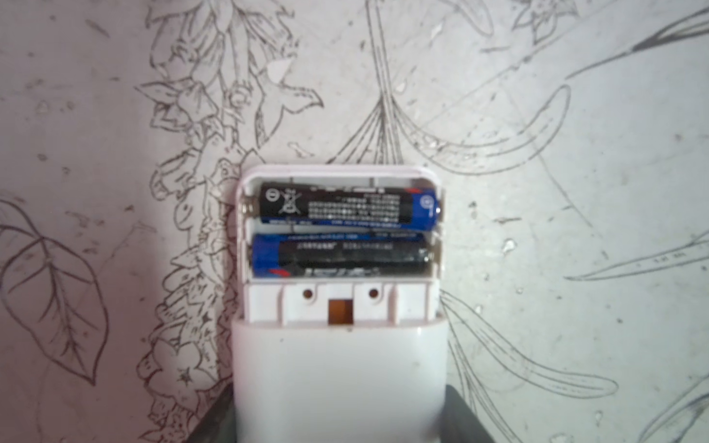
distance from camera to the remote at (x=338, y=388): 8 cm
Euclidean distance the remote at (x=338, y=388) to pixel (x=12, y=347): 9 cm
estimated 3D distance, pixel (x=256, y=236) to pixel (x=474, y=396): 8 cm
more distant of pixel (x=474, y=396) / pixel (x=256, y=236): Pixel (x=474, y=396)
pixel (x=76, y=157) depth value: 8 cm
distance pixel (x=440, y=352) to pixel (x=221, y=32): 9 cm
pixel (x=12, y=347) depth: 9 cm
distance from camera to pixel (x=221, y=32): 8 cm
